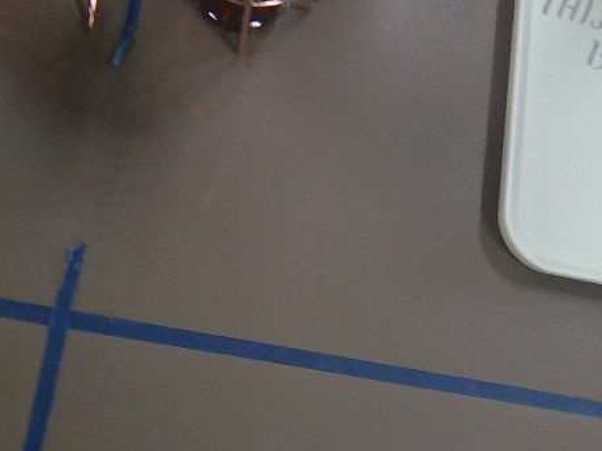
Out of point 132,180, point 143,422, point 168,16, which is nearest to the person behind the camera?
point 143,422

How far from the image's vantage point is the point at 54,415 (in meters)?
0.312

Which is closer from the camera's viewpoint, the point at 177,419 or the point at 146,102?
the point at 177,419

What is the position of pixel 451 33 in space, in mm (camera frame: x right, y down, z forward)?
(97, -123, 401)

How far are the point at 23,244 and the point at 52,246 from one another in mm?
15

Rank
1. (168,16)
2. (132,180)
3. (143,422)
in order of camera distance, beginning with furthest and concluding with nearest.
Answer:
(168,16), (132,180), (143,422)

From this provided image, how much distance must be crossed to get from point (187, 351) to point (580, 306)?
9.32 inches

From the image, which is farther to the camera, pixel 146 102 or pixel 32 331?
pixel 146 102

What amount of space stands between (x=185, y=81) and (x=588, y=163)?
25.7 cm

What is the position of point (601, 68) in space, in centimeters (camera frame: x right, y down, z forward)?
(19.9, -10.5, 41.4)

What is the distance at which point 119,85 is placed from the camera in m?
0.357

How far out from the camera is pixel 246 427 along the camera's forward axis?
326 mm

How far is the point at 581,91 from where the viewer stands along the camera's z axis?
407 mm

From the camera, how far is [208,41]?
0.371 m

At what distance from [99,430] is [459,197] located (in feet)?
0.798

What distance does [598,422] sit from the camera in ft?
1.188

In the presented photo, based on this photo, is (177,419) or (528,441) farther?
(528,441)

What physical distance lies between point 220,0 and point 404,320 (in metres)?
0.209

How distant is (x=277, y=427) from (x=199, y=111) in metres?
0.184

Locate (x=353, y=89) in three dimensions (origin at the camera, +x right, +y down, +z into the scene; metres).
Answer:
(0.032, -0.083, 0.381)

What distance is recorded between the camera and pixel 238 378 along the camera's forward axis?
1.085 ft

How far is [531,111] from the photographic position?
1.304ft

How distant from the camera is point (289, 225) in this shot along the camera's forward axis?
355 mm
